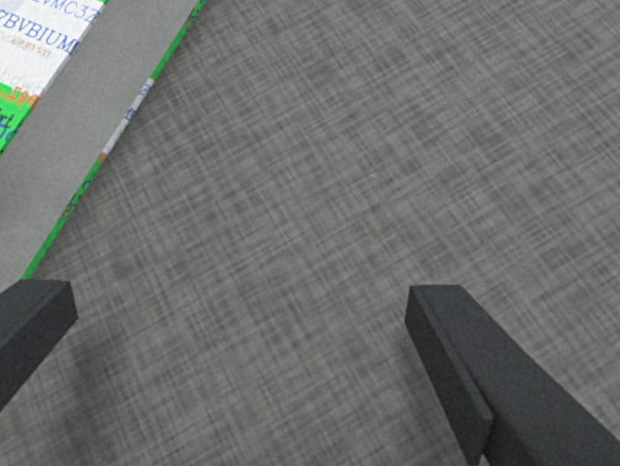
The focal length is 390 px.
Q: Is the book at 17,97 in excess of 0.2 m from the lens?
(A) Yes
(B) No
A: B
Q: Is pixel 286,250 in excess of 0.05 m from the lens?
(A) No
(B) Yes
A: B
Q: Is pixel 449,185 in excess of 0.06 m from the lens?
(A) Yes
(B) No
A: A
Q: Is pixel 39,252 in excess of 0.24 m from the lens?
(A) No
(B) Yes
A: A
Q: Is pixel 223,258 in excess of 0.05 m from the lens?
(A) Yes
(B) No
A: A
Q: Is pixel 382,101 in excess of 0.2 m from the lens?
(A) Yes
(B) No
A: B
